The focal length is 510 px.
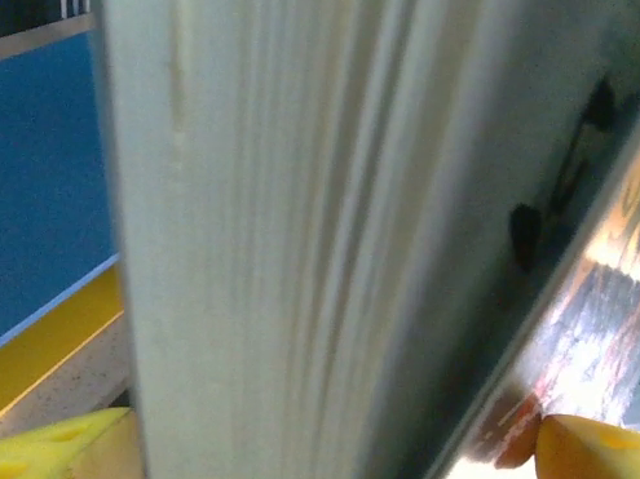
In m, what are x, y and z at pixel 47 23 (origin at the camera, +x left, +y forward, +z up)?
(0.359, 0.672, 0.284)

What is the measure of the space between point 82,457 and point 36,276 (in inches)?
12.71

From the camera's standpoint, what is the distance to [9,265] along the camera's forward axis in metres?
0.348

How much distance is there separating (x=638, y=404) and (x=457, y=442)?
1.607 feet

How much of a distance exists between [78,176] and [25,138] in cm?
5.1

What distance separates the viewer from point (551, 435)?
84 millimetres

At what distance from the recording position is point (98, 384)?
0.460 meters

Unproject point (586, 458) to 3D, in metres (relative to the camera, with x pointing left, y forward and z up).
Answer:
(-0.040, 0.073, -0.033)

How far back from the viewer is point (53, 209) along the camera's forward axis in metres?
0.381

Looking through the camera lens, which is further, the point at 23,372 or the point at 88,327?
the point at 88,327

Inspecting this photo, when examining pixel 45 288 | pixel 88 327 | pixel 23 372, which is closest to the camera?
pixel 45 288

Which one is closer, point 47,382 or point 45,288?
point 45,288

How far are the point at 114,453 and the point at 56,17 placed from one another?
29.47 inches

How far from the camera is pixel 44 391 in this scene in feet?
1.445

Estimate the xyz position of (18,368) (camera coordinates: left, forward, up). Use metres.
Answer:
(0.260, 0.433, -0.112)

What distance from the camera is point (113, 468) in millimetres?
81

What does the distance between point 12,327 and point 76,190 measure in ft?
0.389

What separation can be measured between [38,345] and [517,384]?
0.473 meters

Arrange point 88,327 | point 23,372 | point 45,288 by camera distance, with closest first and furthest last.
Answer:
point 45,288
point 23,372
point 88,327

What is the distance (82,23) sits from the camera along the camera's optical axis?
0.697 m

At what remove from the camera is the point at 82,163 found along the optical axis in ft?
1.352

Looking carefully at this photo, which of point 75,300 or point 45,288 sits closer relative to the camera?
point 45,288

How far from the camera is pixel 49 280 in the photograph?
35.3cm
